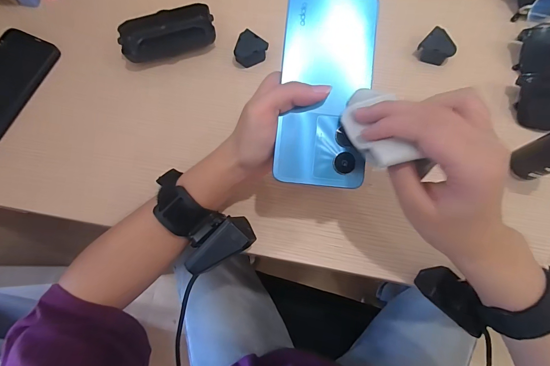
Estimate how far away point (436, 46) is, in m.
0.343
